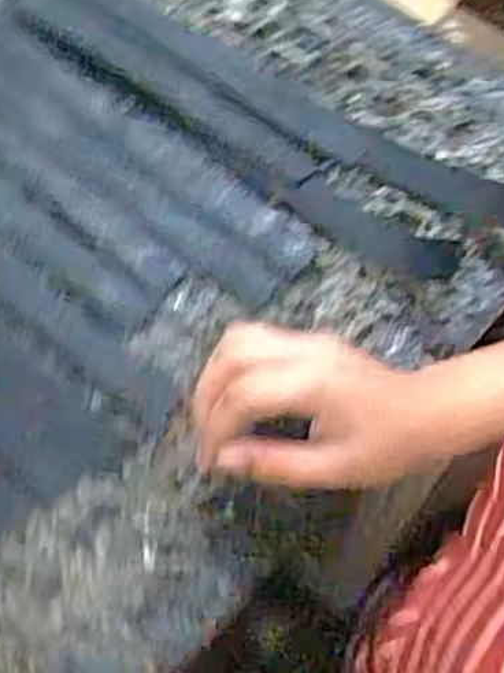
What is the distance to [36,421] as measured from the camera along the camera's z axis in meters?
0.450

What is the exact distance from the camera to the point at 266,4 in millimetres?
578

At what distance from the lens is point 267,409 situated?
0.381 metres

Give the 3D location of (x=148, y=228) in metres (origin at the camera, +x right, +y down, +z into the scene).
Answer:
(-0.062, -0.065, 0.498)

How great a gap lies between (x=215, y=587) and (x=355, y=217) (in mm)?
226

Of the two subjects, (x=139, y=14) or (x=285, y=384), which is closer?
(x=285, y=384)

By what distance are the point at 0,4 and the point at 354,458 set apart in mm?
416

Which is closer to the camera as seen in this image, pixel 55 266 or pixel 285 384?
pixel 285 384

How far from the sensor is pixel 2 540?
41.8 centimetres

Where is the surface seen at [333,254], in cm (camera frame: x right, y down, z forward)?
(4.8, -4.9, 49.2)

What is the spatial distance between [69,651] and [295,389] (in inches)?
6.45

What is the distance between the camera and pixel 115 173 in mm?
517

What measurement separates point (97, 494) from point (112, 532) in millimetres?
21

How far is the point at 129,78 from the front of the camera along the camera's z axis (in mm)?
544

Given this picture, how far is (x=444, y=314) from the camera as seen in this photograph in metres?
0.479

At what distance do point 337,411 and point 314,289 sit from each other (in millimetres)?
115

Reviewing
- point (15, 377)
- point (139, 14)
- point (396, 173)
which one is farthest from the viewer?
point (139, 14)

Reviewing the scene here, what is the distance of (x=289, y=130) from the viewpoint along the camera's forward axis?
52.6cm

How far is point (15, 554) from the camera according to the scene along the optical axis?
1.367 ft

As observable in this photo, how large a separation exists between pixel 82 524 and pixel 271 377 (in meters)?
0.126

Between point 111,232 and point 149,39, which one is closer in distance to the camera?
point 111,232

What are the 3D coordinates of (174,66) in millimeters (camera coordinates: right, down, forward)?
(-52, -181, 550)

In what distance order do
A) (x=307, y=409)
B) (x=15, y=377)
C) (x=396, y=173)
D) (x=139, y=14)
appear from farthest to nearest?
(x=139, y=14)
(x=396, y=173)
(x=15, y=377)
(x=307, y=409)
